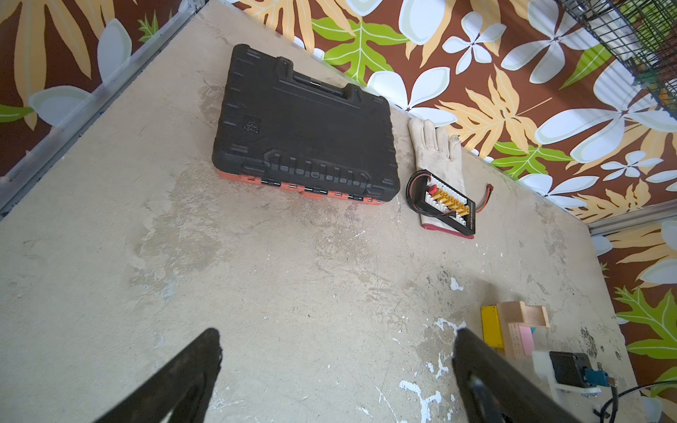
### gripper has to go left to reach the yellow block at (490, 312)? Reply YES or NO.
NO.

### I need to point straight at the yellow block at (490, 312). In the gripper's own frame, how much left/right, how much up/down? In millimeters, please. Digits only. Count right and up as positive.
265, -241

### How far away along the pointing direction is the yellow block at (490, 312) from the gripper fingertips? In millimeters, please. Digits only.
223

